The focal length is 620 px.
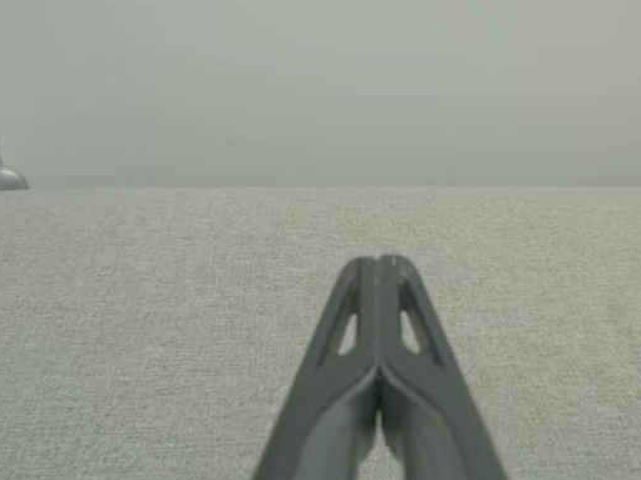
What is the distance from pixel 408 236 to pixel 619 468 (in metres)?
0.19

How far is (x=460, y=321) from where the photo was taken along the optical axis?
32.1cm

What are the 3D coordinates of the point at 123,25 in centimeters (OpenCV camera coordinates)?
(-20.5, -22.5, 64.6)

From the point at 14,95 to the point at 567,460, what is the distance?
27.06 inches

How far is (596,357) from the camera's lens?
29.7 centimetres

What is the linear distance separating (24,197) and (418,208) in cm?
30.1

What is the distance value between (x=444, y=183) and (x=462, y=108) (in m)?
0.10

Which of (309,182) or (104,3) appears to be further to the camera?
(309,182)

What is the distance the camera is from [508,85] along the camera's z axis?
0.65 metres

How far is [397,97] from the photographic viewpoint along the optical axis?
2.180 feet

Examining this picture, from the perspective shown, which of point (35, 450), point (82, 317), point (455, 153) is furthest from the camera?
point (455, 153)

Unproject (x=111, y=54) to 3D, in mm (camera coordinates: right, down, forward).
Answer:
(-224, -200, 665)

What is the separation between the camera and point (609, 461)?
0.813 ft

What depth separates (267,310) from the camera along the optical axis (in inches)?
13.07

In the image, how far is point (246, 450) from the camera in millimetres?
259

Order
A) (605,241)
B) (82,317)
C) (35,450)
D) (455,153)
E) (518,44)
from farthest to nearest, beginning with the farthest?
(455,153) > (518,44) > (605,241) > (82,317) > (35,450)

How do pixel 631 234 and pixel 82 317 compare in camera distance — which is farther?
pixel 631 234

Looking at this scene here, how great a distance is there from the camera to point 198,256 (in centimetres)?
37.9

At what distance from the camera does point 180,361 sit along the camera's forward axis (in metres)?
0.30

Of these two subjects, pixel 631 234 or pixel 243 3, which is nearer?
pixel 631 234

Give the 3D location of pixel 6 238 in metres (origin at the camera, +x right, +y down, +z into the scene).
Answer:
(-0.204, -0.001, 0.408)

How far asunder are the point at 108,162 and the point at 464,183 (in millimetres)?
425
